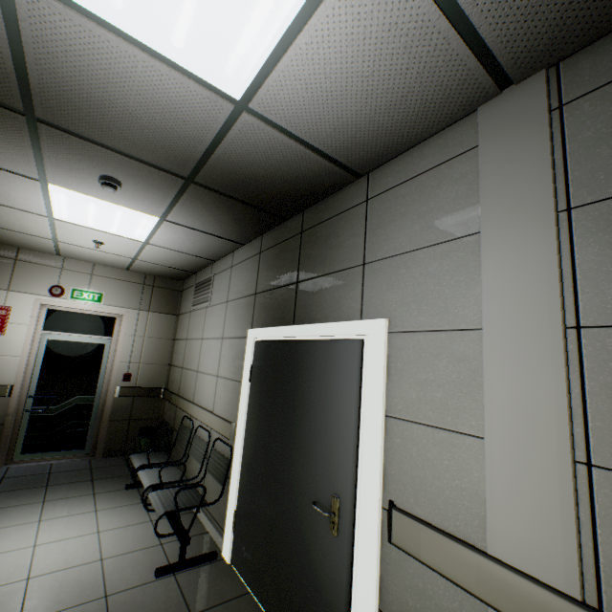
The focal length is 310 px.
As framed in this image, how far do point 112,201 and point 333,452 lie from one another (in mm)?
3064

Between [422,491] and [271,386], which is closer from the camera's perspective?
[422,491]

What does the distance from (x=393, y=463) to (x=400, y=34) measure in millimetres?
2064

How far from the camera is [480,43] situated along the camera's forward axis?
1.32 metres

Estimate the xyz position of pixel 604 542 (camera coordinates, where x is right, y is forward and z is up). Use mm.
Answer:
(994, 1018, -787)

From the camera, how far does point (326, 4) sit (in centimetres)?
121

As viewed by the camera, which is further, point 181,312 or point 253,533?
point 181,312

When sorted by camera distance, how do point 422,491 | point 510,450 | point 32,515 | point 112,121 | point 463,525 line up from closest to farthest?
point 510,450 → point 463,525 → point 422,491 → point 112,121 → point 32,515

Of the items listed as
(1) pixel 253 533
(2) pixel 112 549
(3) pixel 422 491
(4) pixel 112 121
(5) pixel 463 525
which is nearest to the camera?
(5) pixel 463 525

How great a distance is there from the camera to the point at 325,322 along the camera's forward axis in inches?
93.5

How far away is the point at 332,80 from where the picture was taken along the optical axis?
1.54 meters

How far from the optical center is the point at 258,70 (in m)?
1.52

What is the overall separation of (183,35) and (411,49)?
3.37 feet

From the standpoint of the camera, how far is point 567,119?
1.31 metres

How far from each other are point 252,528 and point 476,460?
2.12 meters

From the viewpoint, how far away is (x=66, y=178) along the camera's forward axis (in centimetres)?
267

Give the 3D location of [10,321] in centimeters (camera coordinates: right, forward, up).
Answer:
(-456, 473, -24)

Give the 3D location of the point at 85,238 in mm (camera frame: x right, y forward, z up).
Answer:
(-2997, 4160, 917)

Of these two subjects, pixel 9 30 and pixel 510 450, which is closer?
pixel 510 450

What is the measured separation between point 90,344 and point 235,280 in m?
3.40

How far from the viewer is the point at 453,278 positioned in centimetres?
160

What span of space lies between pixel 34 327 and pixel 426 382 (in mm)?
5923

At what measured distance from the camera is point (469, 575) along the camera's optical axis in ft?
4.17
